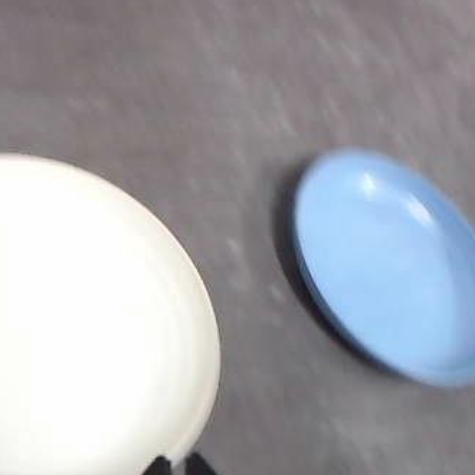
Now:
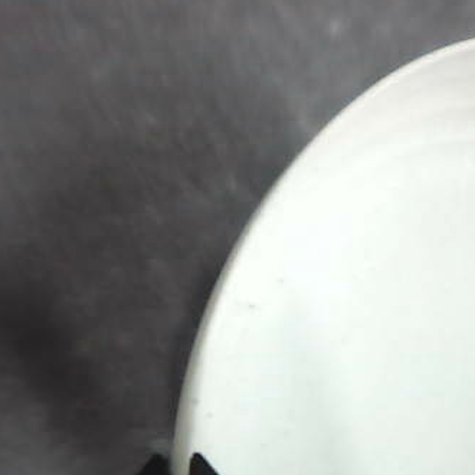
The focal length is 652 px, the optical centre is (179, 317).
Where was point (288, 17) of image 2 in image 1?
[321, 41]
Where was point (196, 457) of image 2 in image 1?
on the gripper
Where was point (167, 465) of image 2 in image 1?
on the gripper
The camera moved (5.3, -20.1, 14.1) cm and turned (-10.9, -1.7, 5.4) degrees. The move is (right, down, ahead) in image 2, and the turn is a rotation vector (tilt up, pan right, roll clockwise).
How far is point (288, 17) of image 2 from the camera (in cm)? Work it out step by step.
In image 1: (321, 41)
Lens distortion: small
Corrected for the turn = (321, 41) rotated by (10.9, 1.7, -5.4) degrees = (322, -138)
Disparity in y = -138 - 17 = -155 px
Pixels from centre = -138 - 317 = -455 px
Depth = (focal length * move down - pixels from centre * move ahead) / disparity = (652 * (-20.1) - (-455) * 14.1) / (-155) = (-13105.2 - (-6415.5)) / (-155) = -6689.7 / (-155) = 43.2 cm
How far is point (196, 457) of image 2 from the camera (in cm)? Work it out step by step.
In image 1: it moves with the camera, so can't triangulate
Depth by eye ≈ 11.7 cm
